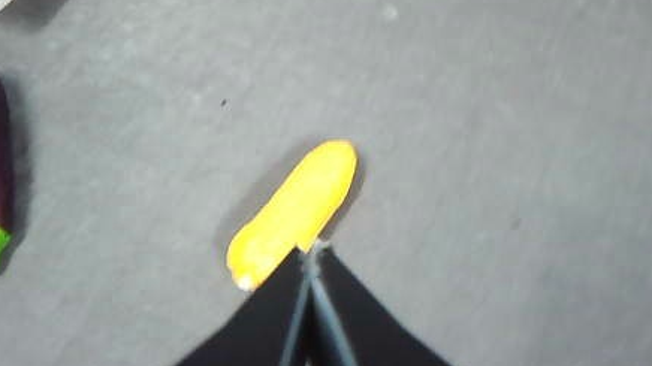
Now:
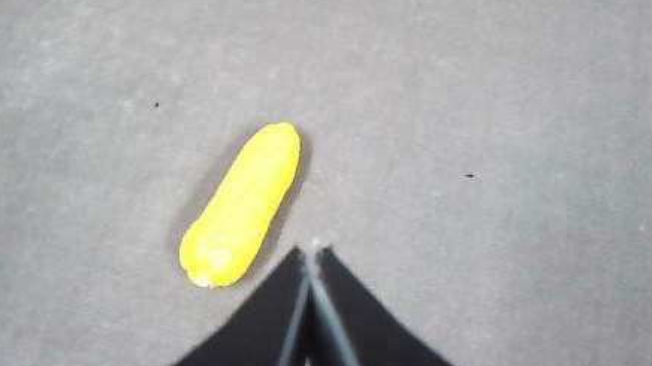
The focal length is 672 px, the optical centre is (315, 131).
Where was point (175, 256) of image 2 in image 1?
[222, 253]
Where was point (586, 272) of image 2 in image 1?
[618, 341]
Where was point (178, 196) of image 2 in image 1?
[232, 195]
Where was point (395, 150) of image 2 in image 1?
[447, 186]
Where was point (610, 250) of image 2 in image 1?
[645, 323]
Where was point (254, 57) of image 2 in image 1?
[324, 71]
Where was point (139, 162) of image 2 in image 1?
[200, 155]
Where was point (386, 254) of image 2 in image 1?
[423, 287]
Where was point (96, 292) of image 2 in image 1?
[143, 273]
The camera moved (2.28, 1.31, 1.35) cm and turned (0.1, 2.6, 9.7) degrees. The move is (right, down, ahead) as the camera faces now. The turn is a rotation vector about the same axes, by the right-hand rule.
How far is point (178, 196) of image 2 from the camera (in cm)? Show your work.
In image 1: (232, 195)
Lens distortion: small
Corrected for the turn = (232, 195) rotated by (-0.1, -2.6, -9.7) degrees = (213, 212)
Parallax in x = 213 - 178 = 35 px
Pixels from centre = 213 - 315 = -102 px
Depth = (focal length * move right - pixels from centre * move ahead) / parallax = (672 * 2.28 - (-102) * 1.35) / 35 = (1532.16 - (-137.7)) / 35 = 1669.86 / 35 = 47.7 cm
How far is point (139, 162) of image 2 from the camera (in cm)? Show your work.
In image 1: (200, 155)
Lens distortion: small
Corrected for the turn = (200, 155) rotated by (-0.1, -2.6, -9.7) degrees = (174, 178)
Parallax in x = 174 - 139 = 35 px
Pixels from centre = 174 - 315 = -141 px
Depth = (focal length * move right - pixels from centre * move ahead) / parallax = (672 * 2.28 - (-141) * 1.35) / 35 = (1532.16 - (-190.35)) / 35 = 1722.51 / 35 = 49.2 cm
